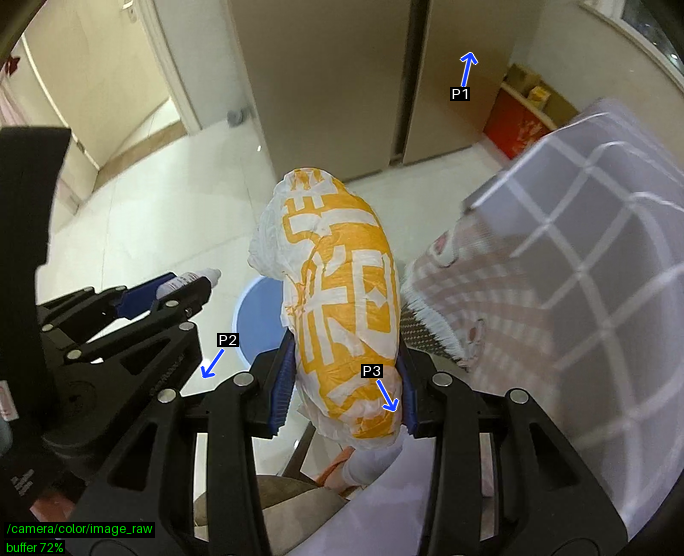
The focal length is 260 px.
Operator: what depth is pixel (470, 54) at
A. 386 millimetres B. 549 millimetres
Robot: B
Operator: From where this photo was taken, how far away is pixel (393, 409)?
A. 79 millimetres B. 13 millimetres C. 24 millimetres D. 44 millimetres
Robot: A
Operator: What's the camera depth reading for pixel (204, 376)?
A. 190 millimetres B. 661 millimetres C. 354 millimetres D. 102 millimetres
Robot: B
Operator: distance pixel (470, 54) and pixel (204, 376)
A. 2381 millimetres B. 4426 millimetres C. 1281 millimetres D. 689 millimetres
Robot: C
